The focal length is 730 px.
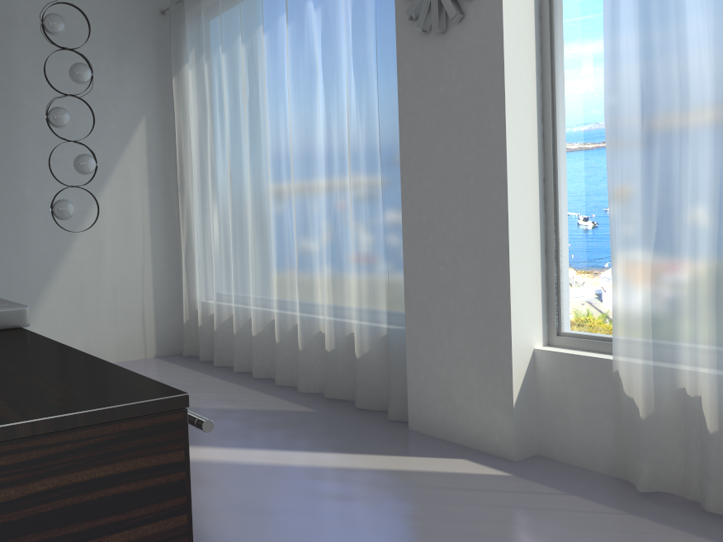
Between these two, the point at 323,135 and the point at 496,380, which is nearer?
the point at 496,380

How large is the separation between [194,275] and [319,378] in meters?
2.04

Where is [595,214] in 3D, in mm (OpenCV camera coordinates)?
(1038, -249, 3237)

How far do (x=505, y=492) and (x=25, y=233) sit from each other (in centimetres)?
456

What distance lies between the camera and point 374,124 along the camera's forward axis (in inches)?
165

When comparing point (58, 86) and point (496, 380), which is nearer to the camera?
point (496, 380)

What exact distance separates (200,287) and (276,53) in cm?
213

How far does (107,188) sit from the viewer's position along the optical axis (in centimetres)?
627

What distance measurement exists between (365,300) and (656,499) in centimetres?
197

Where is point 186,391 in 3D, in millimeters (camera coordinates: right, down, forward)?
(-1207, 833, 5086)

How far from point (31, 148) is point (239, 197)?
1.83 m

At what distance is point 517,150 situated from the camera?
3.31 meters

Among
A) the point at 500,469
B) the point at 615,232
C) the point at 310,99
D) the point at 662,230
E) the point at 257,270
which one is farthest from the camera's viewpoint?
the point at 257,270

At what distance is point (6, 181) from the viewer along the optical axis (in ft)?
19.0

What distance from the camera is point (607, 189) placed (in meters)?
2.98

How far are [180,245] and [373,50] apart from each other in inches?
120

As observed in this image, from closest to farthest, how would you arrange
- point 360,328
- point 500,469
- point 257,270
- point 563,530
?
point 563,530
point 500,469
point 360,328
point 257,270

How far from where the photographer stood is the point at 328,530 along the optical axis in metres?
2.66

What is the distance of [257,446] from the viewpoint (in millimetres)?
3721

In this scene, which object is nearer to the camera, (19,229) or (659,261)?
(659,261)

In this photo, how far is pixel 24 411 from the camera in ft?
3.25

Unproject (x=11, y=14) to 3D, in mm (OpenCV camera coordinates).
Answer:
(-2773, -2036, 5784)

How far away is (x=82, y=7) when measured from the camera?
610 cm
